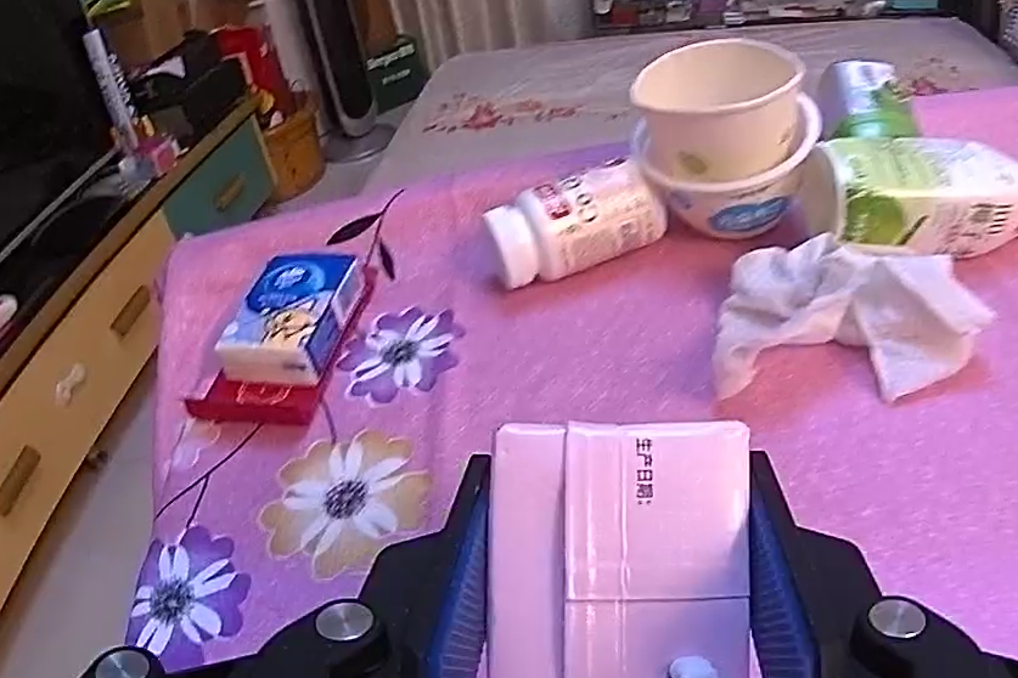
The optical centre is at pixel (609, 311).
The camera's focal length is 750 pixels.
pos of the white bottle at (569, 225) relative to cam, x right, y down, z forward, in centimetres (-1.8, -3.5, 35.4)
